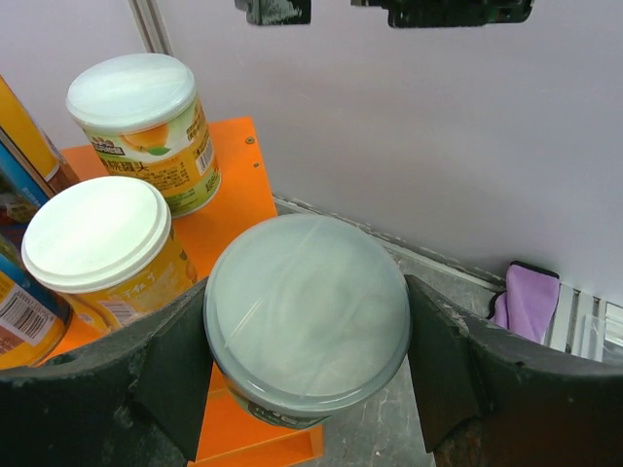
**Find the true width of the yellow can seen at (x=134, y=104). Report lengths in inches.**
~2.8 inches

